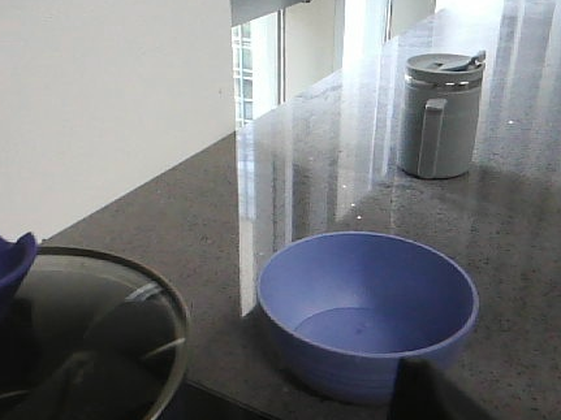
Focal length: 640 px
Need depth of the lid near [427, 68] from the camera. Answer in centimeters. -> 70.7 cm, roughly.
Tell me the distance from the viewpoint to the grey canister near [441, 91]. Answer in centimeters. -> Depth: 68.8 cm.
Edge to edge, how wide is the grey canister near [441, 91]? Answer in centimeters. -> My estimate is 8.1 cm.
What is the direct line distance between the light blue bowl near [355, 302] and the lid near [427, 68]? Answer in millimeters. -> Somewhere around 323 mm.
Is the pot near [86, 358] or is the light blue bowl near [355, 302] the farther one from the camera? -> The light blue bowl sits farther back.
